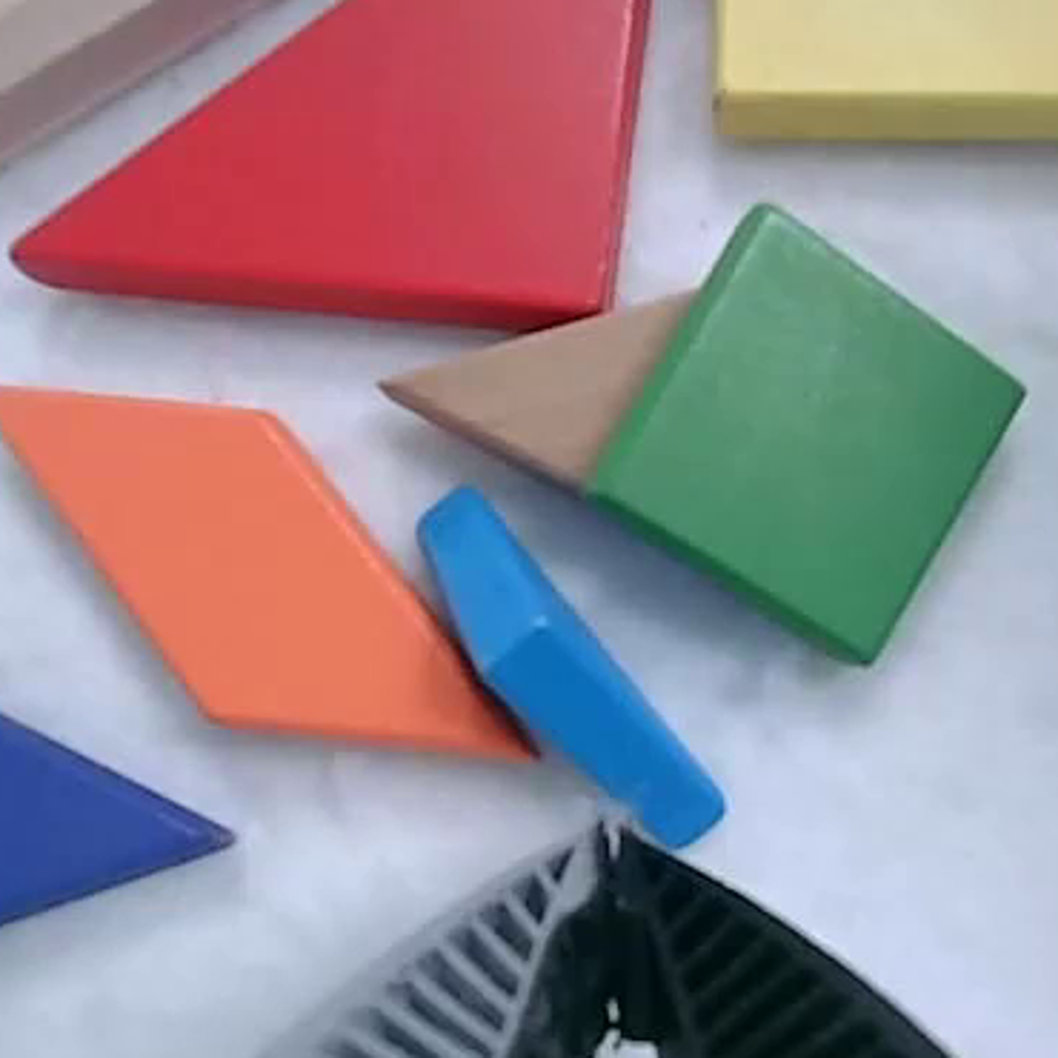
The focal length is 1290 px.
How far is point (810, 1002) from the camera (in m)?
0.10
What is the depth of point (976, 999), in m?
0.14
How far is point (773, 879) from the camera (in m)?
0.14
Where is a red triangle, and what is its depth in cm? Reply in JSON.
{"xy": [390, 152], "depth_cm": 14.7}
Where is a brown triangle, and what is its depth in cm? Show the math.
Pixel: (524, 398)
Endpoints: (537, 337), (579, 488)
Size in pixels = sqrt((579 - 537)^2 + (488 - 337)^2) = 157 px
True size: about 1.8 cm
Depth = focal length * true size / size in pixels = 1290 * 1.8 / 157 = 14.8 cm
